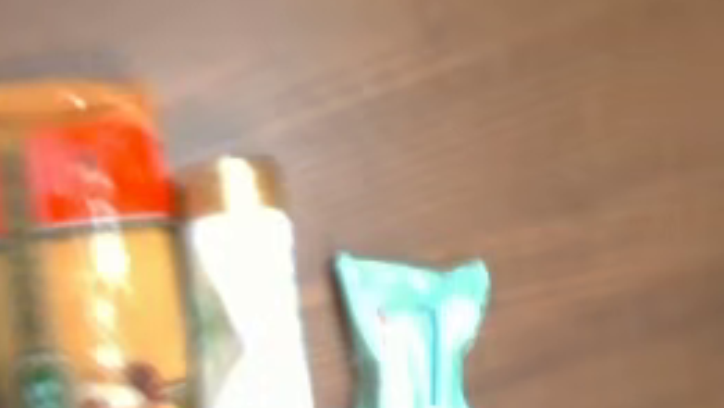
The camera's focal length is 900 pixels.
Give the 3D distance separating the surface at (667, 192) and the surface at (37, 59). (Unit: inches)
14.5
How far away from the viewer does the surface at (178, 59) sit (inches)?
18.5
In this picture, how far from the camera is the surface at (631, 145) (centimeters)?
54.9
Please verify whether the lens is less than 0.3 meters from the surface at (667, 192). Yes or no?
No.
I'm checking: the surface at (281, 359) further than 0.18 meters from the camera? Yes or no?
Yes.
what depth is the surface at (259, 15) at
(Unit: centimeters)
48.6
